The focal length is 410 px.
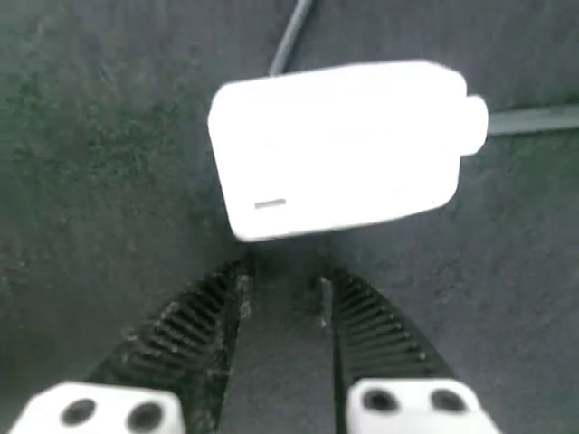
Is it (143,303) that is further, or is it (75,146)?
(143,303)

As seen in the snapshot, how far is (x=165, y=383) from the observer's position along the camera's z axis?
81 millimetres

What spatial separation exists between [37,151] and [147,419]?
81 mm

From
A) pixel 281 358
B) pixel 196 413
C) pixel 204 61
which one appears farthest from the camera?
pixel 281 358

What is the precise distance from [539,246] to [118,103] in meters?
0.12

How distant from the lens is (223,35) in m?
0.10

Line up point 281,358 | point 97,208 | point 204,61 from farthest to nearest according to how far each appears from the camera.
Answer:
point 281,358
point 97,208
point 204,61

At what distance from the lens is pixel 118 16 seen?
97 mm

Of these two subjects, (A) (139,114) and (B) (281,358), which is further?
(B) (281,358)

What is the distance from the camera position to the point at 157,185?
11.7 cm

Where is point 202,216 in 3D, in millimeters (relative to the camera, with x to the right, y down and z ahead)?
(-24, 1, 121)

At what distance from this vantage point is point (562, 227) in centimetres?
11.8

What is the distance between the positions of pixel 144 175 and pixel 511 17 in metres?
0.10

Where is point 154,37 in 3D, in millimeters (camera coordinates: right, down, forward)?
(-31, -42, 99)

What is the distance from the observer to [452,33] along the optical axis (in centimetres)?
9.7

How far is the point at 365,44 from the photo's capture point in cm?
9.8

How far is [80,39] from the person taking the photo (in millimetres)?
100

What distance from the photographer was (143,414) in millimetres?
71

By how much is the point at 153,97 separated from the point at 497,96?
86mm

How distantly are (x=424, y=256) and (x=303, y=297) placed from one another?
0.04 meters

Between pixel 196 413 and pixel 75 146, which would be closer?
pixel 196 413

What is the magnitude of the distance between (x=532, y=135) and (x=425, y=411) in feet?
0.24

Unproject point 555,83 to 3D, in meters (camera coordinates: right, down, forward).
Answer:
(0.066, -0.031, 0.101)
